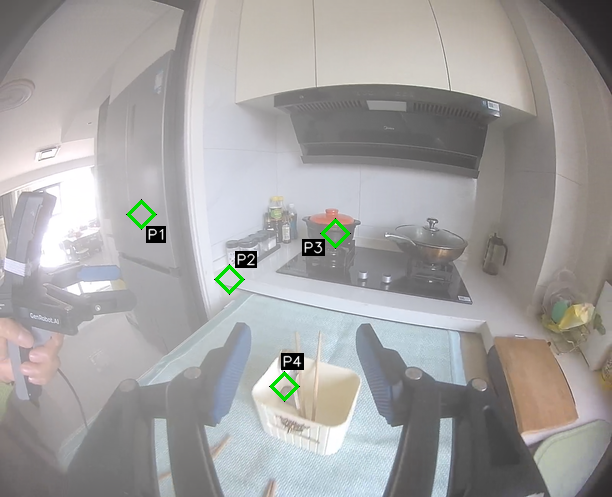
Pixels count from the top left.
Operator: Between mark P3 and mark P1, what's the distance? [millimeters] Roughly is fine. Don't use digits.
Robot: nine hundred seventy-three millimetres
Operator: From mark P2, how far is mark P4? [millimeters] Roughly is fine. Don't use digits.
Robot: six hundred four millimetres
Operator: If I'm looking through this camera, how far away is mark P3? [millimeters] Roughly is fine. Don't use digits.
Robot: nine hundred fifty-five millimetres
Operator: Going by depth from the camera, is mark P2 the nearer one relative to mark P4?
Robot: no
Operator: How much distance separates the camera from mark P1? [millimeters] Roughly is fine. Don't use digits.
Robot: nine hundred eighty-six millimetres
